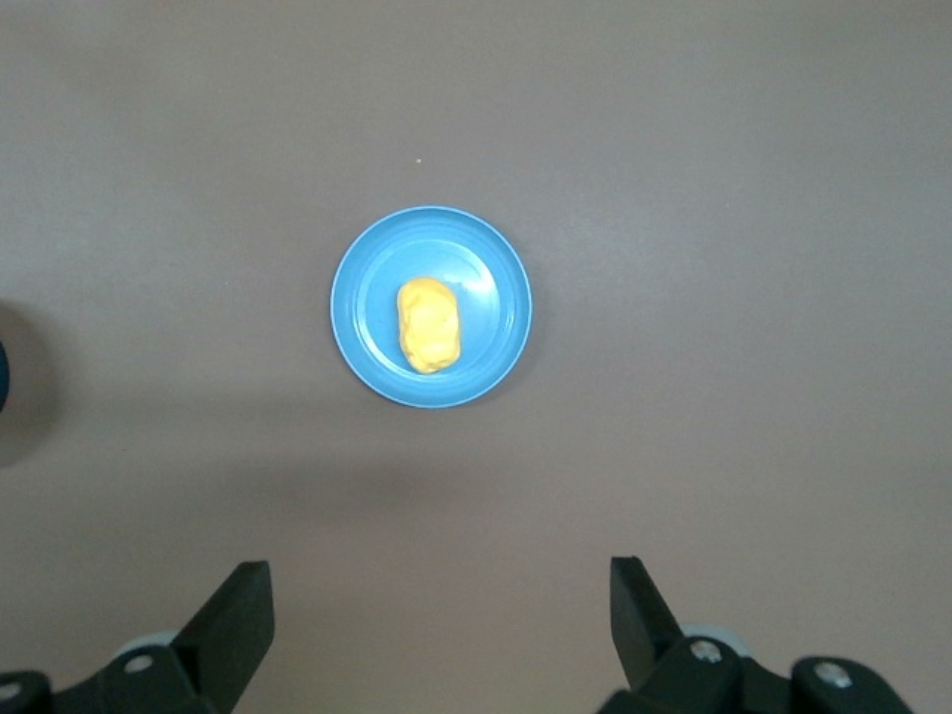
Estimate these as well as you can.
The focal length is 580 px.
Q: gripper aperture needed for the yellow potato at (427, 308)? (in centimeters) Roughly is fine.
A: Approximately 5 cm.
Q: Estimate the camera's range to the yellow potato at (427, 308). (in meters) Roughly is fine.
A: Approximately 0.54 m.
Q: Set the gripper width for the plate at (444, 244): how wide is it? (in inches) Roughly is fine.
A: Approximately 8 in.
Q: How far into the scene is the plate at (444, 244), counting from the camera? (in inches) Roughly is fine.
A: Approximately 23 in.
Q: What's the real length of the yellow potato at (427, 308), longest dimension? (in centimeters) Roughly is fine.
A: Approximately 9 cm.
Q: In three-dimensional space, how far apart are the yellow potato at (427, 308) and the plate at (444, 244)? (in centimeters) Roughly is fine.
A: Approximately 8 cm.
